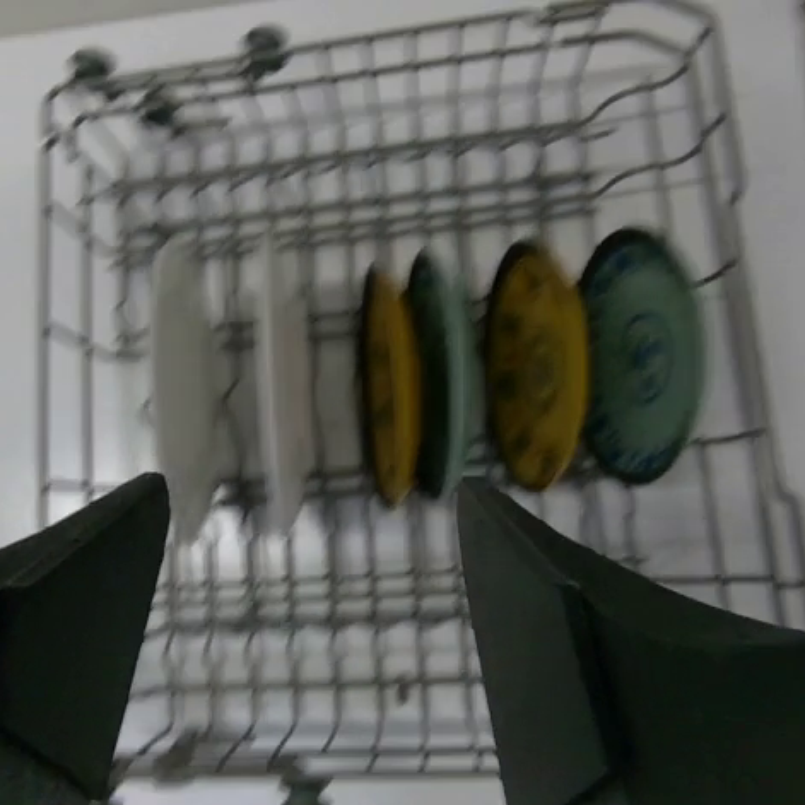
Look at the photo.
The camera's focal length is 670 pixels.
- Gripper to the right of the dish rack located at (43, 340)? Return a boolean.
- True
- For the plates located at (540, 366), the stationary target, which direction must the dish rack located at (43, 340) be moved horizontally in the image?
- Right
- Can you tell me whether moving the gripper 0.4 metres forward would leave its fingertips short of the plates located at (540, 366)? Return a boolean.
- False
